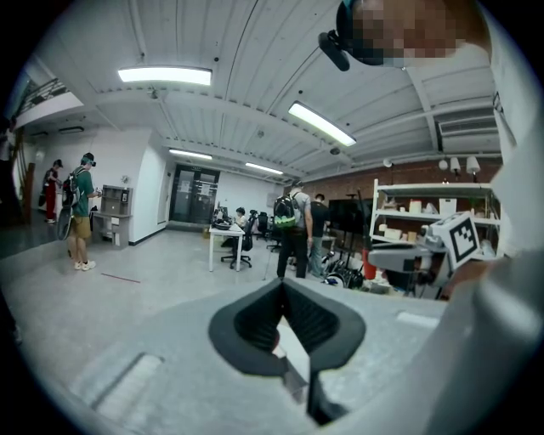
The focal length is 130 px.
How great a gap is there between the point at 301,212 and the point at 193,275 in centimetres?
211.9

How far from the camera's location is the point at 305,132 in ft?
7.797

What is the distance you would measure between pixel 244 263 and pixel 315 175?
3.703 m

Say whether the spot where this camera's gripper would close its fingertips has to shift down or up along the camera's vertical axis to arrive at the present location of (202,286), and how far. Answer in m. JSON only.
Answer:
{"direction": "down", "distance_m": 1.026}

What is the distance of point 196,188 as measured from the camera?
480.1 cm

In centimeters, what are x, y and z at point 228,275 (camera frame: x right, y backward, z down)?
(-88.8, -214.7, 109.1)

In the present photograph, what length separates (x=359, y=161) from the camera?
10.014ft

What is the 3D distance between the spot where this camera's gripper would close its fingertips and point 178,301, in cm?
195.4

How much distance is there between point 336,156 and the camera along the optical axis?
299.4cm

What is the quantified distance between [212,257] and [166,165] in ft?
12.292

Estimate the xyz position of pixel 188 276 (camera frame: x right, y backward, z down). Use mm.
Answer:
(-1487, -1797, 1017)

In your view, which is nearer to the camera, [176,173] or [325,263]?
[325,263]

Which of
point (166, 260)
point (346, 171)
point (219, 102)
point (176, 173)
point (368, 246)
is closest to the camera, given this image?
point (368, 246)

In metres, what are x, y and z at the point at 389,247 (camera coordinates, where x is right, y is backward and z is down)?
(0.234, -0.213, 0.066)

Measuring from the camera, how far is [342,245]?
9.398 ft

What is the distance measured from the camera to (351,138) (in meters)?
1.778

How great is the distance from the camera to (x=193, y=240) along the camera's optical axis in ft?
11.903

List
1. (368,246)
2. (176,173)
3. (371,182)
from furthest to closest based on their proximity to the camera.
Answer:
1. (176,173)
2. (371,182)
3. (368,246)

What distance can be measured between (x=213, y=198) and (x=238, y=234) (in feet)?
11.861

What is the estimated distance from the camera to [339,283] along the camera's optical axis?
1603 mm

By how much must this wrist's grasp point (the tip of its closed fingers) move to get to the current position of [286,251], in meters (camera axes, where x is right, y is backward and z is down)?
(0.153, -2.101, 0.577)

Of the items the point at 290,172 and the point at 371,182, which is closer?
the point at 371,182

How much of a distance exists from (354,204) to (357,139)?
1465 millimetres

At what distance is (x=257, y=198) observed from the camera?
5712mm

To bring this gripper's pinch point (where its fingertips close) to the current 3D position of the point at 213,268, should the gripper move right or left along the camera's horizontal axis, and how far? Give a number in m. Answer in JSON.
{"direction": "left", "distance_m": 1.259}

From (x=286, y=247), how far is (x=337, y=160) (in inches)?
116.30

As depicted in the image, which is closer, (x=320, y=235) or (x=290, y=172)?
(x=320, y=235)
